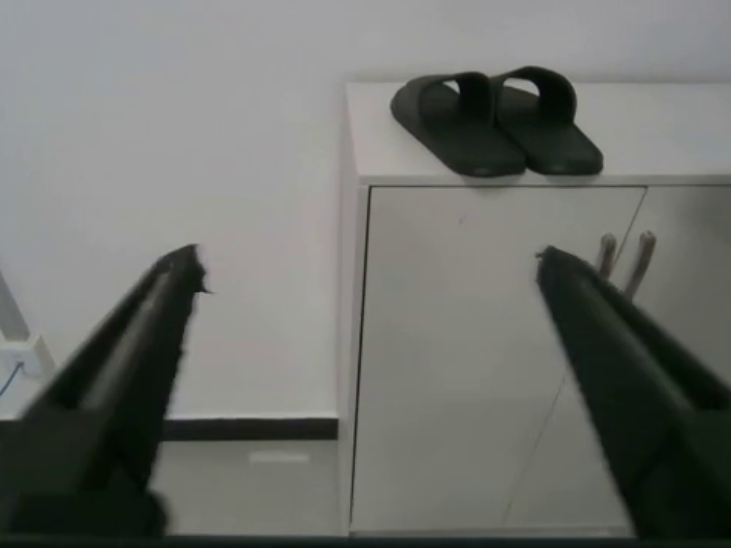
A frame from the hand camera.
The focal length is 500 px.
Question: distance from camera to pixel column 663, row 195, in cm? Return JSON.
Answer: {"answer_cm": 39.9}

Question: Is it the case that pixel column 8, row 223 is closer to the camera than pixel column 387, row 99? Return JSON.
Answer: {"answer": false}

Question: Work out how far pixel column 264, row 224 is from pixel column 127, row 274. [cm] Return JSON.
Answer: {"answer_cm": 20.9}

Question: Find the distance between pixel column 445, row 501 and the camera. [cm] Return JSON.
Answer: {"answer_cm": 67.7}

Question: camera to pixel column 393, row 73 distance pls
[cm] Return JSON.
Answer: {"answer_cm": 56.1}

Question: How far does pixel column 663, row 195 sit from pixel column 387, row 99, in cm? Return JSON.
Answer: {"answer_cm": 25.6}

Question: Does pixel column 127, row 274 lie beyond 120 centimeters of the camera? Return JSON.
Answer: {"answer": false}

